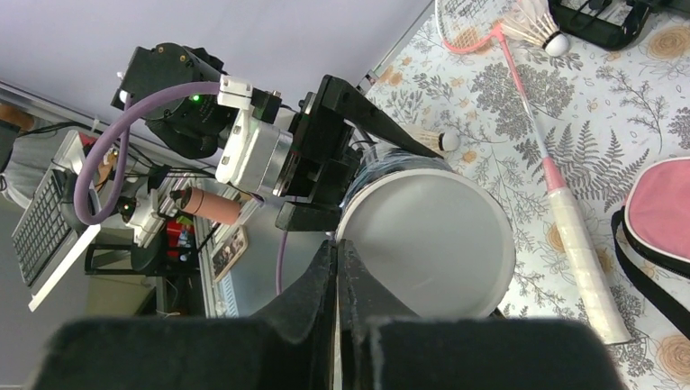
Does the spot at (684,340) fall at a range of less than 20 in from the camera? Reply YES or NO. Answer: YES
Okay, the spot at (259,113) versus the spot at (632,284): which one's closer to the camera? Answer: The spot at (259,113) is the nearer one.
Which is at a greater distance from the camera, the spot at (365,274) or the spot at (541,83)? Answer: The spot at (541,83) is the farther one.
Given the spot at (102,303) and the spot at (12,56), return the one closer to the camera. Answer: The spot at (12,56) sits closer.
